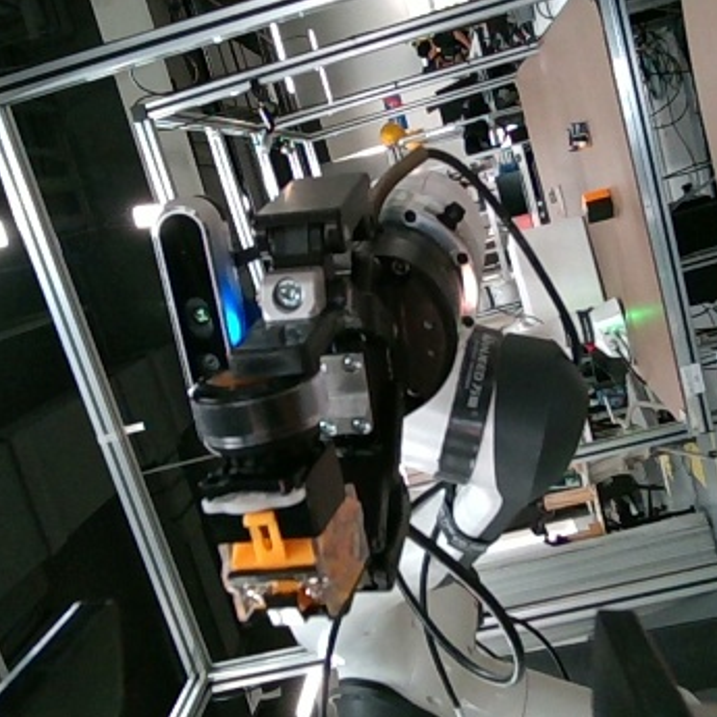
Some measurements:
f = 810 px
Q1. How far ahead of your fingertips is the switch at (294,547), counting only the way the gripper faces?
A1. 0.111 metres.

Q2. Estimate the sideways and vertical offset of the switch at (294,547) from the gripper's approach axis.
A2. Left: 0.030 metres / down: 0.027 metres.

